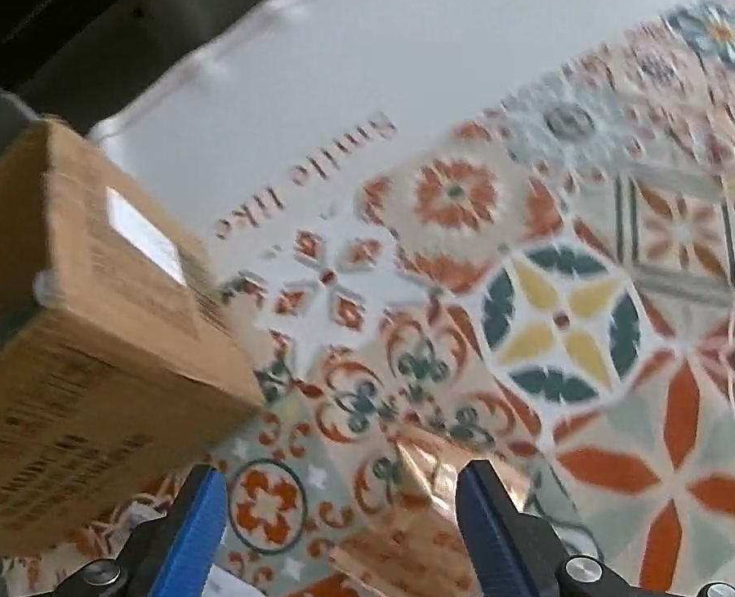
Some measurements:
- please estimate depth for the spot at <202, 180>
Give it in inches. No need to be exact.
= 15
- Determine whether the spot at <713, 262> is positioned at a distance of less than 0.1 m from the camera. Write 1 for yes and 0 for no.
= 0
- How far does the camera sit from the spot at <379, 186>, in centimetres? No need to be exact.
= 31
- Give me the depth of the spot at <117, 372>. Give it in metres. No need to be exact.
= 0.18
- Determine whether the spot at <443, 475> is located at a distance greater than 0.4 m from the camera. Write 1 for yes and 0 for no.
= 0
